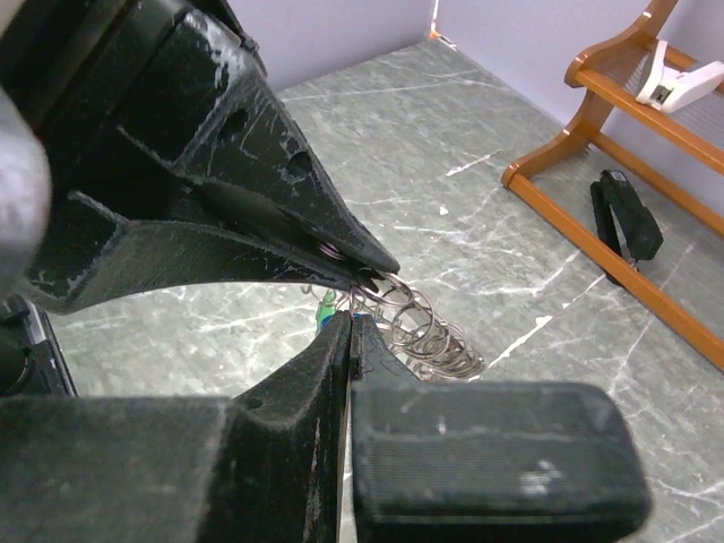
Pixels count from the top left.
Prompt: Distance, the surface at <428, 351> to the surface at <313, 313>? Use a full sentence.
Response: The vector from the surface at <428, 351> to the surface at <313, 313> has a length of 300 mm.

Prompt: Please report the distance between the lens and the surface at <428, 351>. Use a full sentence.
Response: The distance from the camera to the surface at <428, 351> comes out to 176 mm.

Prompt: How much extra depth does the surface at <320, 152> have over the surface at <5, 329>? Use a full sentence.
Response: The depth gap between the surface at <5, 329> and the farther surface at <320, 152> is 181 mm.

